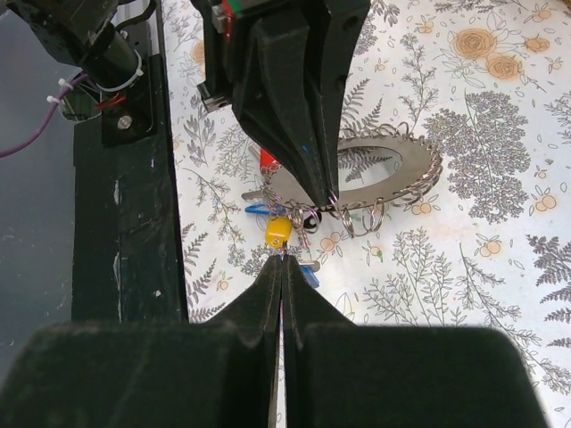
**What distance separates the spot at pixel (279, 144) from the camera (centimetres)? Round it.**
It's about 22 cm away.

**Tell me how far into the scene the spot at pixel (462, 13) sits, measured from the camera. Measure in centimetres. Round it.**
The camera is 37 cm from the spot at pixel (462, 13).

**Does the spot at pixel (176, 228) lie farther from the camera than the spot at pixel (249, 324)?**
yes

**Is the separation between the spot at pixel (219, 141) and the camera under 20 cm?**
no

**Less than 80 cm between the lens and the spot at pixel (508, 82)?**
yes

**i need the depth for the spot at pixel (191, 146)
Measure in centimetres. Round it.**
The spot at pixel (191, 146) sits about 39 cm away.

